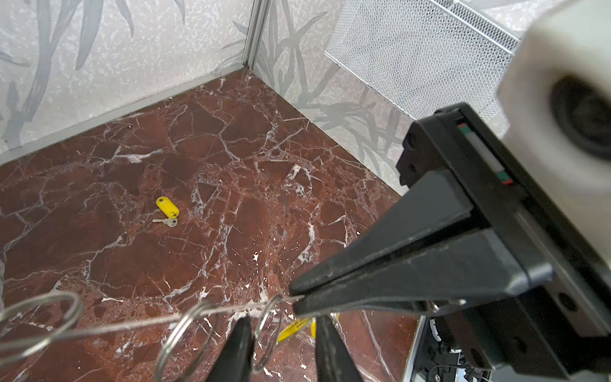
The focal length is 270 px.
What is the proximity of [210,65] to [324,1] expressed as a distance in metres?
0.340

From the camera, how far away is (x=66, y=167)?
0.430 m

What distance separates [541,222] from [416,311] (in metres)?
0.061

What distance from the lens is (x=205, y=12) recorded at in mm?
597

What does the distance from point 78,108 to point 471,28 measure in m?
0.750

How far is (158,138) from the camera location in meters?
0.533

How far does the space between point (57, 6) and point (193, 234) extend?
39.1cm

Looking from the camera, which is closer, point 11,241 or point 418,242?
point 418,242

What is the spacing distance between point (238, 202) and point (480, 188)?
18.49 inches

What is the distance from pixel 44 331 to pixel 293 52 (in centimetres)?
75.8

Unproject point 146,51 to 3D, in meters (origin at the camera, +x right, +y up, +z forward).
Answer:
(-0.342, 0.279, 0.533)

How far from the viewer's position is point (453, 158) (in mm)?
116

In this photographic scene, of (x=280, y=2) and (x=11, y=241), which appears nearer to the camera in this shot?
(x=11, y=241)

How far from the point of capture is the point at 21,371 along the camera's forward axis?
295 mm

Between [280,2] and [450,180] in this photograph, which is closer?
[450,180]

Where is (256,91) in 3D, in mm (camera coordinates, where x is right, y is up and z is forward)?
(-145, 268, 744)

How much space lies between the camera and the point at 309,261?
52.5cm

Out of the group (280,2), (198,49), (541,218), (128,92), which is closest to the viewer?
(541,218)

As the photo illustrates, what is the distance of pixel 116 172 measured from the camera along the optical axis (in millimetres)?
460

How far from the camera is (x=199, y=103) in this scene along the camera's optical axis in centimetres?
63.4

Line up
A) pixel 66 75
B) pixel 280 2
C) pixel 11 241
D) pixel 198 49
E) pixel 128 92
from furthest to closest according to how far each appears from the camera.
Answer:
pixel 280 2
pixel 198 49
pixel 128 92
pixel 66 75
pixel 11 241

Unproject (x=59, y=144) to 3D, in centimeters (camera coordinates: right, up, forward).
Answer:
(-44.8, 8.0, 44.5)

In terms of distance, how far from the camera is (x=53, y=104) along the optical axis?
1.441 ft
